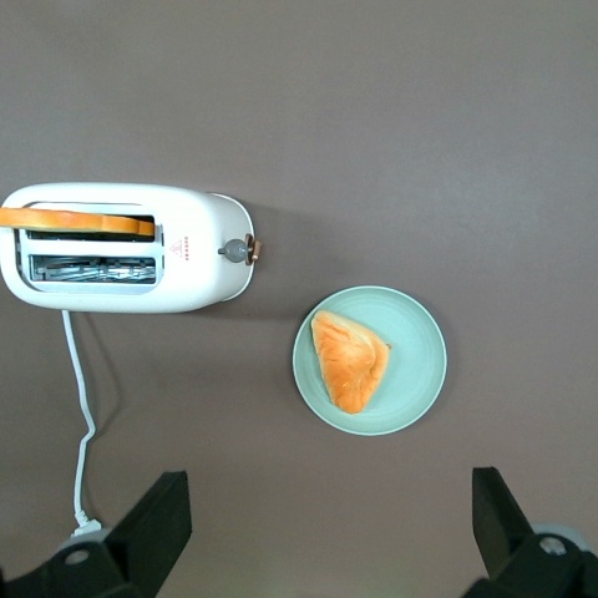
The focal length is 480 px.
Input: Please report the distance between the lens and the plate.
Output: 0.632 m
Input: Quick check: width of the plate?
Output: 0.201 m
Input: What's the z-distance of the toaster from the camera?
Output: 0.473 m
